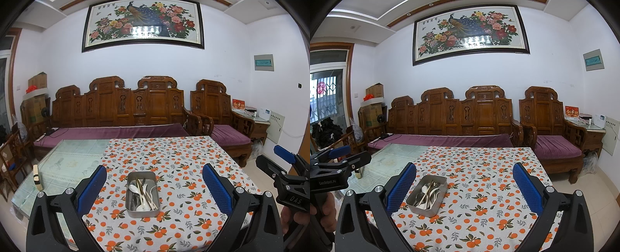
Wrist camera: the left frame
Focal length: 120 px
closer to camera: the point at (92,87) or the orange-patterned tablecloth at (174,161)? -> the orange-patterned tablecloth at (174,161)
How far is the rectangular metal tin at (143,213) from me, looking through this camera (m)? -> 0.333m
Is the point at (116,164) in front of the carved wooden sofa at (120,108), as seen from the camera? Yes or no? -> yes
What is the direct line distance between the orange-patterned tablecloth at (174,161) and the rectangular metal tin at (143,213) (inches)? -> 15.4in
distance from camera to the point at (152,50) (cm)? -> 134.7cm
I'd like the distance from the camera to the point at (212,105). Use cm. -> 157.3cm
